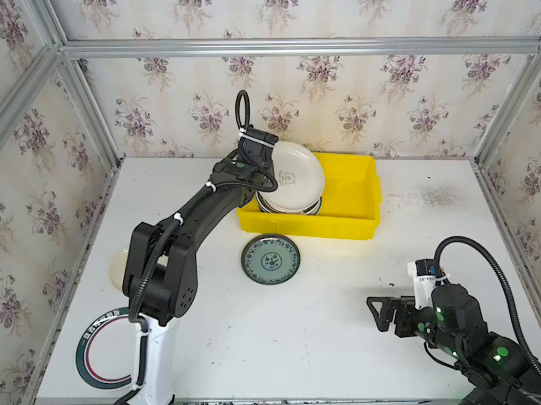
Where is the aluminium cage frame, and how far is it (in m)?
(61, 51), 0.943 m
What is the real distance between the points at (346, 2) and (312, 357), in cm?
83.8
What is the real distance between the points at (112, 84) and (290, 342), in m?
0.86
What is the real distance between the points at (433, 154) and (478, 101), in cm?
21.5
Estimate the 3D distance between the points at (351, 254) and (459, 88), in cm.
57.8
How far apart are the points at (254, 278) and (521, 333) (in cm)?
57.7
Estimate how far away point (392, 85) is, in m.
1.12
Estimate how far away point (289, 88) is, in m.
1.12
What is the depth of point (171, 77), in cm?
109.8
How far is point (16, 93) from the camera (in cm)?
80.9
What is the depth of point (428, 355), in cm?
71.6
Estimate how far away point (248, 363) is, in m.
0.84
